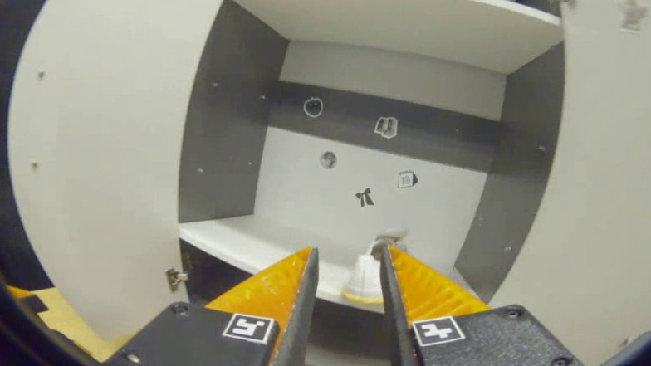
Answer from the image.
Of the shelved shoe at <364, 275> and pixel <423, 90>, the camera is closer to the shelved shoe at <364, 275>.
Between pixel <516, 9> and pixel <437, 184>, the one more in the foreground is pixel <516, 9>.
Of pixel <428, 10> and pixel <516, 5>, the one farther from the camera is pixel <428, 10>.
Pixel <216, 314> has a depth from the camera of 8 cm.
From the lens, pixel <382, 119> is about 52 cm away.
